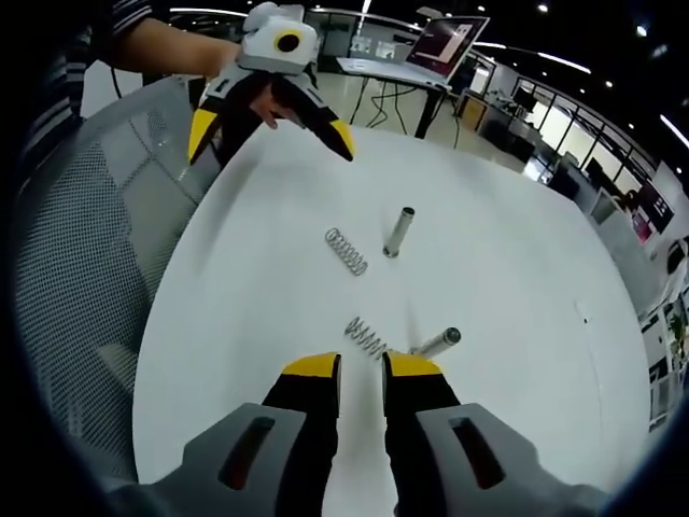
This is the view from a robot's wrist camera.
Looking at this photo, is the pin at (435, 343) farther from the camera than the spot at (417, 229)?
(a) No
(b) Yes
(a)

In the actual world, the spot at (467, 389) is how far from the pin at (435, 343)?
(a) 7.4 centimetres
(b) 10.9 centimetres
(a)

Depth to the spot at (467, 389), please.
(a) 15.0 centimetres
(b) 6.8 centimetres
(a)

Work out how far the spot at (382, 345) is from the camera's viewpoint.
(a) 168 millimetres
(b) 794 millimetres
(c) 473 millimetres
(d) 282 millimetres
(a)

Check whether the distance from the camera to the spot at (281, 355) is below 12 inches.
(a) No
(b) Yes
(b)

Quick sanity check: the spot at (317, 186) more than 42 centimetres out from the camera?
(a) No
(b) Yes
(a)

